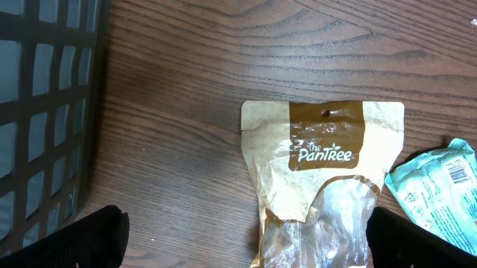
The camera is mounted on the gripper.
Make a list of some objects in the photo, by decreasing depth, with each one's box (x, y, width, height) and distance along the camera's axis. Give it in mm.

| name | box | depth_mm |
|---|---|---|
| teal snack packet | [385, 138, 92, 117] | 228 |
| brown plastic pouch | [241, 101, 163, 167] | 223 |
| gray plastic basket | [0, 0, 110, 255] | 123 |

